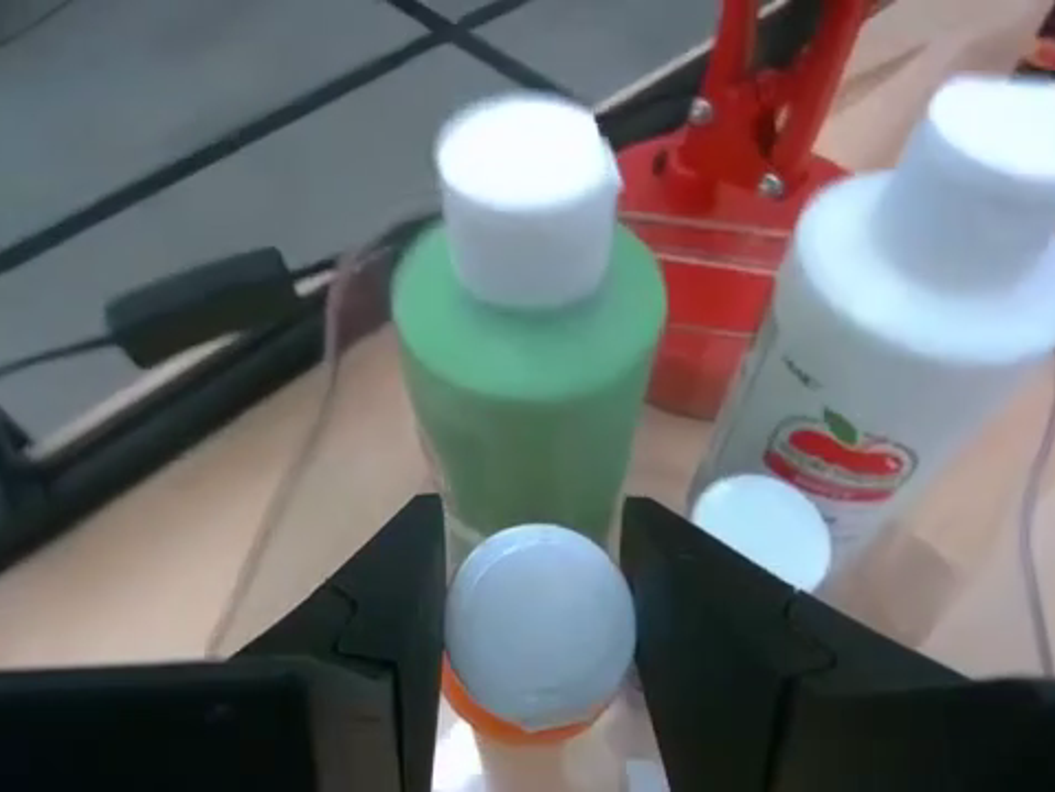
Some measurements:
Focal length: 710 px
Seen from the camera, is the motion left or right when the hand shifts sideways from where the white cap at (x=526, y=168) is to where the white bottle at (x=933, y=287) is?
right
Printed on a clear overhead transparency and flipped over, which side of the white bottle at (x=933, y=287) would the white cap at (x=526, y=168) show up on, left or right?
right
